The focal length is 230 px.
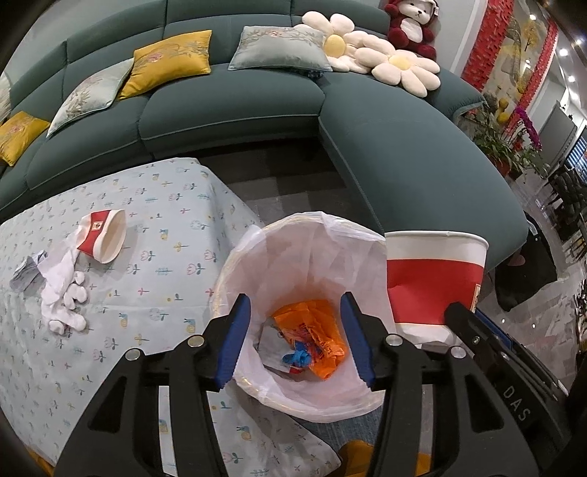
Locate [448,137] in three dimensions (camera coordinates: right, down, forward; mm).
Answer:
(600, -394, 664)

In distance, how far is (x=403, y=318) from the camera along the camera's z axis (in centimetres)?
14.1

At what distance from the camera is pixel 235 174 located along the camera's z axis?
977mm

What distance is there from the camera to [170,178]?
0.345 metres

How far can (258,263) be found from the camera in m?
0.296

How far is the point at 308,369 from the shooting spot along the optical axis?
36.7 centimetres

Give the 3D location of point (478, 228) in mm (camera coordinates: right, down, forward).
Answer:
(487, -26, 452)

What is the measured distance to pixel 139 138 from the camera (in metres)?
0.619

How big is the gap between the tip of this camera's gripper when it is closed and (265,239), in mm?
153

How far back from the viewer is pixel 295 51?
70.4 cm

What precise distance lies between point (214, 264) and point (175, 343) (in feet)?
0.371

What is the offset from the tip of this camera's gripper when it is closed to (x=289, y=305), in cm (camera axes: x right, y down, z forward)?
(-0.9, 9.6, 29.3)

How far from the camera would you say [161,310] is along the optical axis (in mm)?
230

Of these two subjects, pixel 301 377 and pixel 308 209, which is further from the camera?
pixel 308 209

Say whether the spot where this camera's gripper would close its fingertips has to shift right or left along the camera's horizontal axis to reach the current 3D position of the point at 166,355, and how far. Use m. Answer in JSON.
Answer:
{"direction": "left", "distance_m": 0.051}

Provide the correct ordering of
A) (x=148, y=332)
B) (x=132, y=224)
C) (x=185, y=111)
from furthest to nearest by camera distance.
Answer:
(x=185, y=111) → (x=132, y=224) → (x=148, y=332)

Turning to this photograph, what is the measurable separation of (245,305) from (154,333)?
187mm

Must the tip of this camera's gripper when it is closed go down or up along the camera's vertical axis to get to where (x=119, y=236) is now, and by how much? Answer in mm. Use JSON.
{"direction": "up", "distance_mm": 38}

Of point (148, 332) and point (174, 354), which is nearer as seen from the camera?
point (174, 354)

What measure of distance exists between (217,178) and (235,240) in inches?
4.74

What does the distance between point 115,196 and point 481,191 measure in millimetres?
946

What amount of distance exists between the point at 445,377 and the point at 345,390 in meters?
0.243

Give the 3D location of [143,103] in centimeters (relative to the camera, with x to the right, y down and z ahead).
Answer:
(-59.1, -52.9, 62.3)

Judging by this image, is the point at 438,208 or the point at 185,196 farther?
the point at 438,208

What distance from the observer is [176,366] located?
62mm

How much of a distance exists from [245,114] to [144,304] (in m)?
0.702

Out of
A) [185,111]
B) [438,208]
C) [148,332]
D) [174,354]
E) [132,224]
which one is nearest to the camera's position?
[174,354]
